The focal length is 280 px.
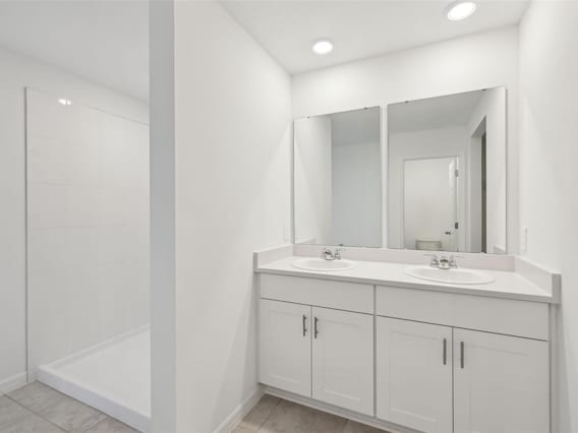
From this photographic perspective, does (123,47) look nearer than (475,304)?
No

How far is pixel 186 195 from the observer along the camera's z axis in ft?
4.53

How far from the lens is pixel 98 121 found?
8.57ft

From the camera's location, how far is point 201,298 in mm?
1482

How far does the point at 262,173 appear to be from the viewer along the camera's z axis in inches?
79.1

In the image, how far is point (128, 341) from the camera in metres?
2.77

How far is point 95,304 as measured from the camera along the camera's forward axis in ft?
8.41

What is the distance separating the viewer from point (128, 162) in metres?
2.89

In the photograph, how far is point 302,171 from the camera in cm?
239

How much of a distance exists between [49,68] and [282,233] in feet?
7.36

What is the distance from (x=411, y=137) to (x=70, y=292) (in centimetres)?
298

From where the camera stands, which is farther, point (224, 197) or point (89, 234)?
point (89, 234)

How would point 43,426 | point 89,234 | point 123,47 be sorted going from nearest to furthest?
point 43,426, point 123,47, point 89,234

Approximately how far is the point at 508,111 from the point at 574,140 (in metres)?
0.85

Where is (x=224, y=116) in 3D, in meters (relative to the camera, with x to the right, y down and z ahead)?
(-0.37, -0.57, 1.63)

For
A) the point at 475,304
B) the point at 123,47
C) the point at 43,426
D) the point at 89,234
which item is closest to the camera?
the point at 475,304

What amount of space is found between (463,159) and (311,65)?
4.36 feet

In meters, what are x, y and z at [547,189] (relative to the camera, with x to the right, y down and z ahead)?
(1.22, -0.13, 1.32)

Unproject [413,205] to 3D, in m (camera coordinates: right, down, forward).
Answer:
(0.92, -0.08, 2.08)

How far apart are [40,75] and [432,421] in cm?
348

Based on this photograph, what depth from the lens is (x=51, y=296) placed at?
2262 millimetres

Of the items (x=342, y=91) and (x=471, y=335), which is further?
(x=342, y=91)

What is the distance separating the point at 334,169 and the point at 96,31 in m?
1.85
